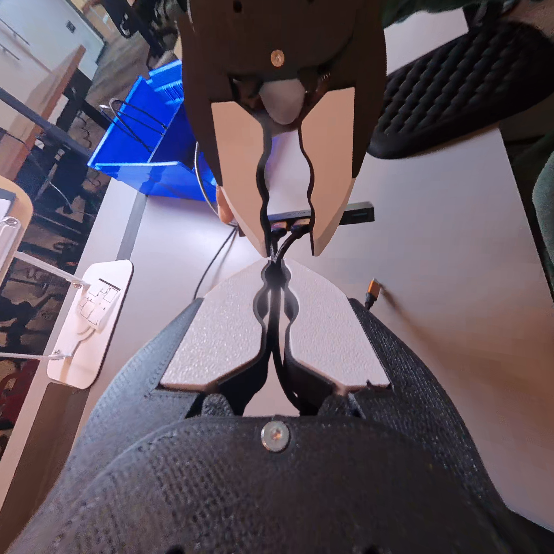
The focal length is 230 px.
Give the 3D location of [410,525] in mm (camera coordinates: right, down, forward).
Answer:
(22, 42, 39)

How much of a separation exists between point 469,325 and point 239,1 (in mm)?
253

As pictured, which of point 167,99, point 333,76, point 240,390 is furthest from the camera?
point 167,99

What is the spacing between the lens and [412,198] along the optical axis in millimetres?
250

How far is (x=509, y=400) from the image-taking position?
0.169 m

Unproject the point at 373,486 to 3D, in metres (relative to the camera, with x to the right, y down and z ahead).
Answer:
(0.018, 0.039, 0.043)

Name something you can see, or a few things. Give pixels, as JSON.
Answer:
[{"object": "blue bin", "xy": [144, 155]}]

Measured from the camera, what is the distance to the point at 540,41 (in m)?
0.227

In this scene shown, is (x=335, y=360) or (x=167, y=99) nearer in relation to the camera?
(x=335, y=360)

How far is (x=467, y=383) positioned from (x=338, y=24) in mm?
241

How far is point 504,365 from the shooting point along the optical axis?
0.176 metres

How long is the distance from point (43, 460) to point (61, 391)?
9.9cm

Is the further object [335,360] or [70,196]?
[70,196]

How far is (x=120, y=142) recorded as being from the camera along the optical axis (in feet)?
1.505

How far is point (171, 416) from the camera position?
5.6 cm

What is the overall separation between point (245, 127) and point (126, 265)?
1.394 feet

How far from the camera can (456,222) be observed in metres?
0.224

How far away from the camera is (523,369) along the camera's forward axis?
6.74 inches
